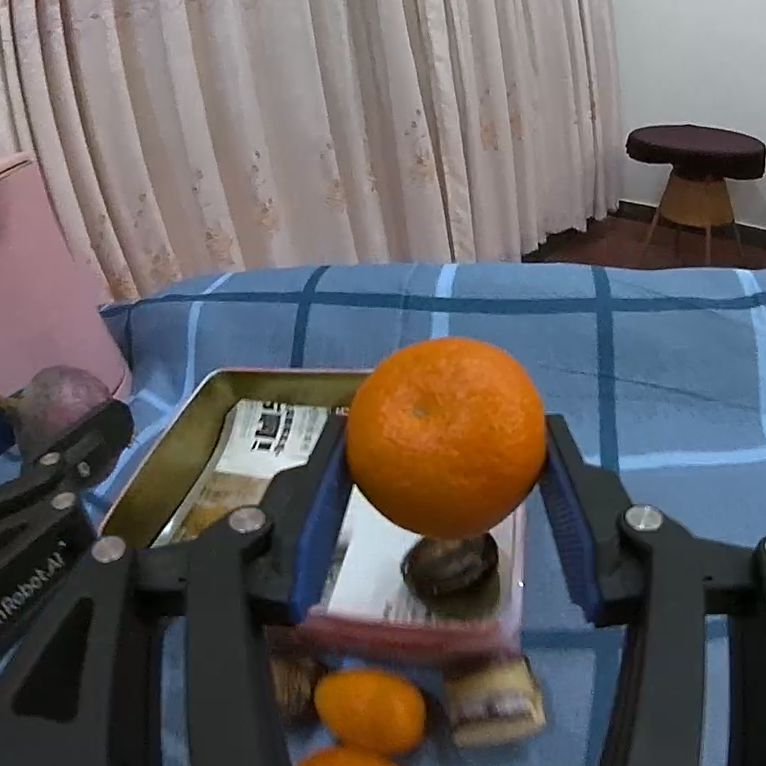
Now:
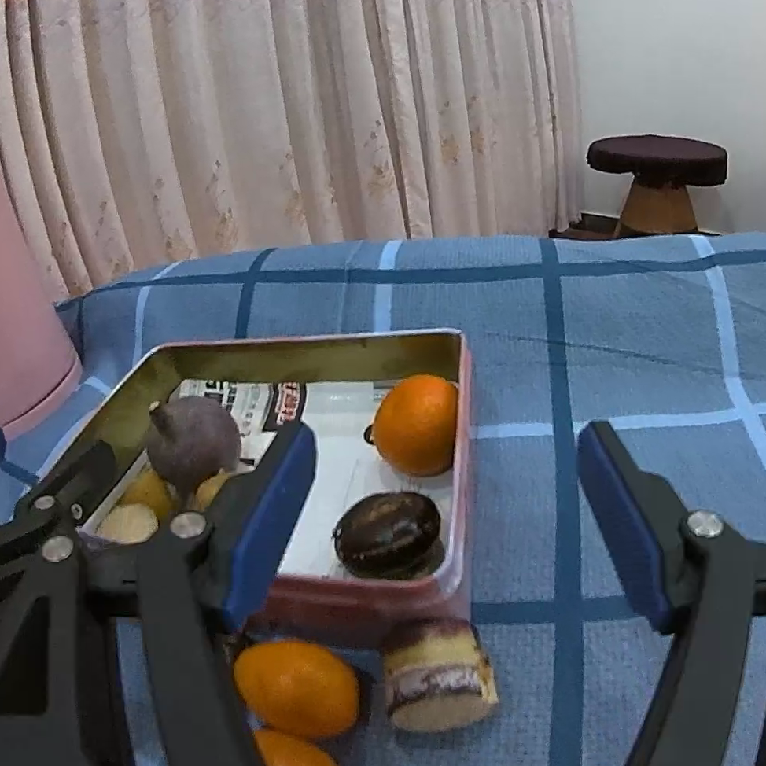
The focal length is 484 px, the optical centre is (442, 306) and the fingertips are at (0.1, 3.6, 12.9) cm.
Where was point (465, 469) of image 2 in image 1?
[523, 508]
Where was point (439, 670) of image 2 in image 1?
[496, 695]
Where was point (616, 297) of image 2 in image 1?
[664, 333]
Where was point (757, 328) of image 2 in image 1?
out of view
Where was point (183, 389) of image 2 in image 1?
[240, 409]
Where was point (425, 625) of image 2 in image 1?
[485, 656]
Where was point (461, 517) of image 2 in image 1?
[519, 555]
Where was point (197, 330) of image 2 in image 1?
[253, 348]
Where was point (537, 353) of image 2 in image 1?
[587, 386]
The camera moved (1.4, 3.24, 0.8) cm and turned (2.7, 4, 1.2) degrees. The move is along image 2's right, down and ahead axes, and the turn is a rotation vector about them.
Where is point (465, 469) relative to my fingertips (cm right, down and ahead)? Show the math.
Same point in image 1: (523, 508)
Lens distortion: too large to triangulate
Estimated depth: about 16.6 cm
Right of the camera: about 0.8 cm
Down from the camera: about 5.8 cm
From the fingertips = (right, down, depth) - fingertips = (0.8, 5.8, 16.6) - (0.1, 3.6, 12.9) = (0.7, 2.2, 3.7) cm
If I closed now, would that point be between the fingertips? no
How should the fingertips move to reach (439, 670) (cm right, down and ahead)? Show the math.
Same point in image 1: (496, 695)
Lens distortion: too large to triangulate
Estimated depth: about 10.9 cm
Right of the camera: about -0.1 cm
Down from the camera: about 10.4 cm
From the fingertips = (right, down, depth) - fingertips = (-0.1, 10.4, 10.9) - (0.1, 3.6, 12.9) = (-0.2, 6.8, -2.0) cm
If I closed now, would that point be between the fingertips? no
